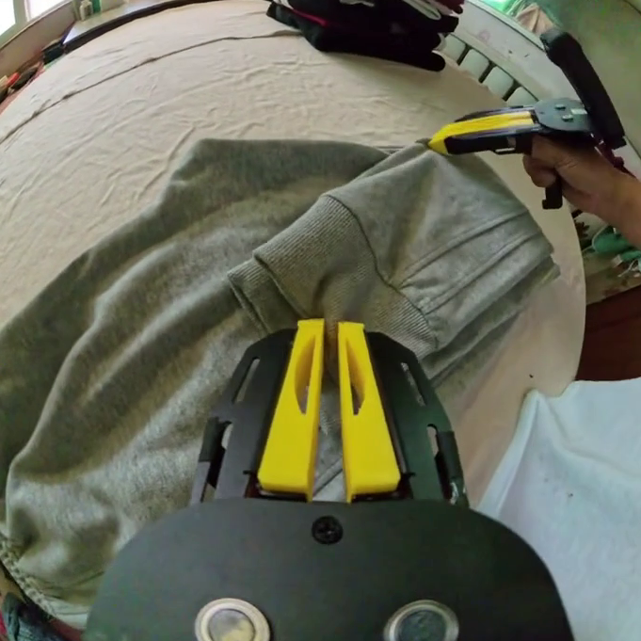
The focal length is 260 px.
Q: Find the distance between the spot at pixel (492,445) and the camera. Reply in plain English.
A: That's 7.9 inches.
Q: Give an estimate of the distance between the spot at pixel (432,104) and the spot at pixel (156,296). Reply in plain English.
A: 19.6 inches
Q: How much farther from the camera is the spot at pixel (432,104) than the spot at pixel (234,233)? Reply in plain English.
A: My estimate is 6.1 inches.
